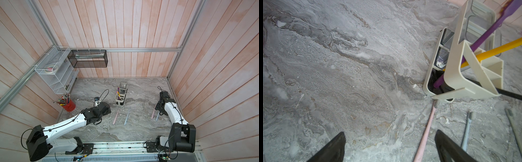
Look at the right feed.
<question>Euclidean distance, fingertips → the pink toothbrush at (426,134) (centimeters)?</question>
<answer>Around 16 cm</answer>
